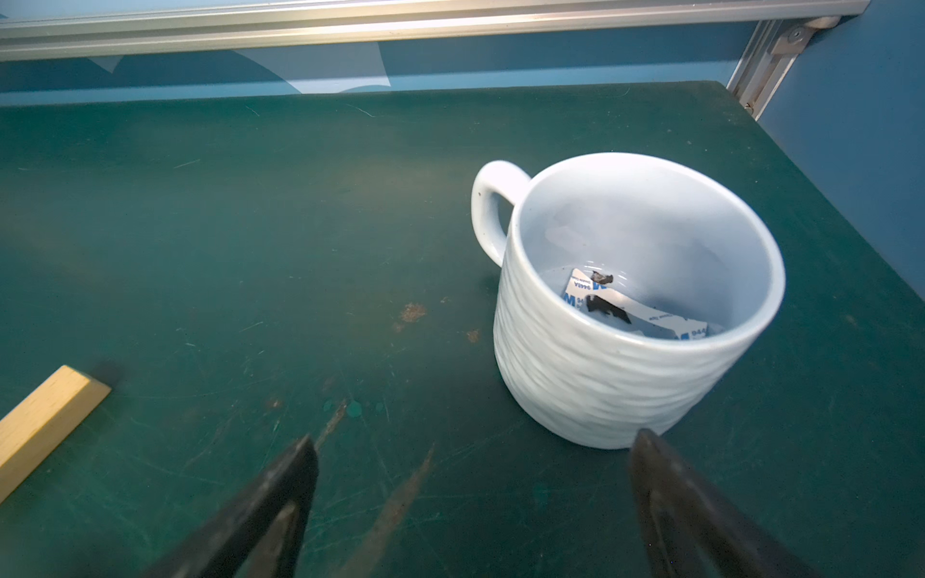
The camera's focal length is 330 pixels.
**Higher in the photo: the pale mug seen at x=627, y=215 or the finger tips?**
the pale mug seen at x=627, y=215

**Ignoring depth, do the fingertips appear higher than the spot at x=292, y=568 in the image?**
yes

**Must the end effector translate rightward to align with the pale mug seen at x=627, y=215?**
yes

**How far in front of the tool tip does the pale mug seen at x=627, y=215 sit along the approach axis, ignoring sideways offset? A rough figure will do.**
4 inches

